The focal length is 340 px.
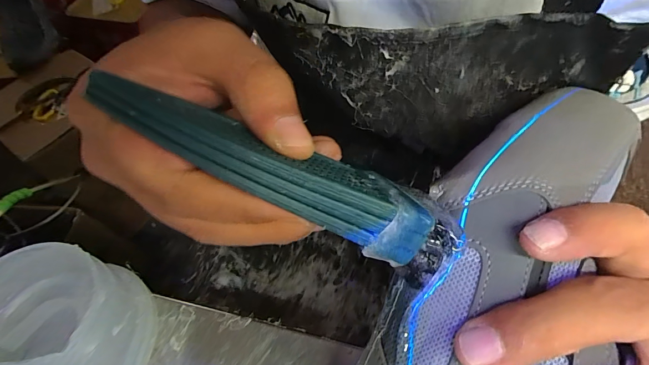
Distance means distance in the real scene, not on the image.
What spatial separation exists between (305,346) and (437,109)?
6.95 inches

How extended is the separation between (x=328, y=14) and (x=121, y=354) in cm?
24.8

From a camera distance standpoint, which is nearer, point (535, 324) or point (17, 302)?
point (535, 324)

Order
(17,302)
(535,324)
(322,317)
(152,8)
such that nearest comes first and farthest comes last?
(535,324)
(17,302)
(152,8)
(322,317)

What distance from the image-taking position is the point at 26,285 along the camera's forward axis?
0.707 feet

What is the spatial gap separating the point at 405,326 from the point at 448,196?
2.20 inches

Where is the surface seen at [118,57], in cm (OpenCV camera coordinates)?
(-7.4, -4.5, 12.4)

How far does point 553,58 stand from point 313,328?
0.299 metres

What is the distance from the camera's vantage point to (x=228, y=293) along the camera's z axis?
1.135ft

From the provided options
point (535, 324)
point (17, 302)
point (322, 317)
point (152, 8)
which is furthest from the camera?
point (322, 317)

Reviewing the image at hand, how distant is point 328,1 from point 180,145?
0.496 ft

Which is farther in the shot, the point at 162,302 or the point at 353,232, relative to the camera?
the point at 162,302

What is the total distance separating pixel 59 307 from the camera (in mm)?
222

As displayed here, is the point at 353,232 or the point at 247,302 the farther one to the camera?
the point at 247,302

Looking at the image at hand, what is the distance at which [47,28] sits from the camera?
2.749 feet

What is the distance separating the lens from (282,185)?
11.3 centimetres

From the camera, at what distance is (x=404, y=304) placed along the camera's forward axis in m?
0.143

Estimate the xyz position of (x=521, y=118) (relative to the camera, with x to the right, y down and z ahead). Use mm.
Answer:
(86, -28, 151)

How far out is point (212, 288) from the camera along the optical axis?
34.4 cm

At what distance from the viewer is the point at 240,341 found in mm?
239

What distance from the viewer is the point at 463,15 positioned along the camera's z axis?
185 mm

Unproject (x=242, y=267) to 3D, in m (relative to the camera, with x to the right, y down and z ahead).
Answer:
(-0.089, 0.092, 0.372)
